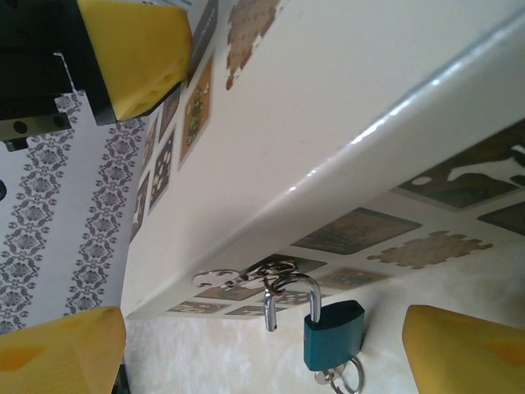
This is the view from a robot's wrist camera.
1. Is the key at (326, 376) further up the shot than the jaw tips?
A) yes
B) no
B)
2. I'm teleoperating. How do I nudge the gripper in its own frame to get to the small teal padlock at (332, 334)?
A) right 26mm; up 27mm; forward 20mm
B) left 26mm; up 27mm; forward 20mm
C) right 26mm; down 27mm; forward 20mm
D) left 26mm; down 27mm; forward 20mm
C)
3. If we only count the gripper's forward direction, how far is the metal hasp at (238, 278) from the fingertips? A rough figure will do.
20mm
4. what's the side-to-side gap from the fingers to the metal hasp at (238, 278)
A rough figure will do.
left 9mm
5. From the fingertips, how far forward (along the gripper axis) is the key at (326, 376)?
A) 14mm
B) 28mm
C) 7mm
B)
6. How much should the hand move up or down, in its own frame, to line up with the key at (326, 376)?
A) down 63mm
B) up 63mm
A)
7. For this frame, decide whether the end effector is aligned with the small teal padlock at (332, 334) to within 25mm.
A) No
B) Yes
A)
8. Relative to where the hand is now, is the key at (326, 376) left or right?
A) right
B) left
A)
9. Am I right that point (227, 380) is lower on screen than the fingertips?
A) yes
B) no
A)
